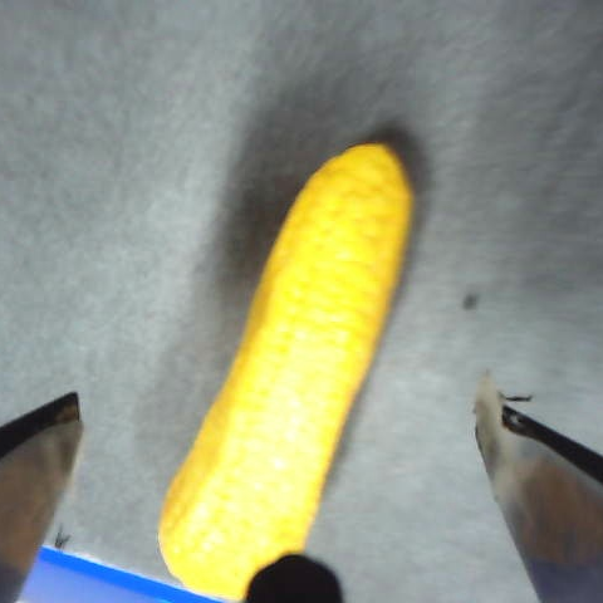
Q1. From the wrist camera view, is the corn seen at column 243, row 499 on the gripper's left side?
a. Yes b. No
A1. a.

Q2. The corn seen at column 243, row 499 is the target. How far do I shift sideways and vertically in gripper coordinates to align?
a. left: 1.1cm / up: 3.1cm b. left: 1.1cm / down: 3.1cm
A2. b.

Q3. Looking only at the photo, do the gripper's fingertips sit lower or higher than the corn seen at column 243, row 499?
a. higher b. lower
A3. a.

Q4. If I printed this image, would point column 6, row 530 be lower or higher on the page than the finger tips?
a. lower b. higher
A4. a.

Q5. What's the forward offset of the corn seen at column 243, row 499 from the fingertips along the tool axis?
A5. 0.6cm

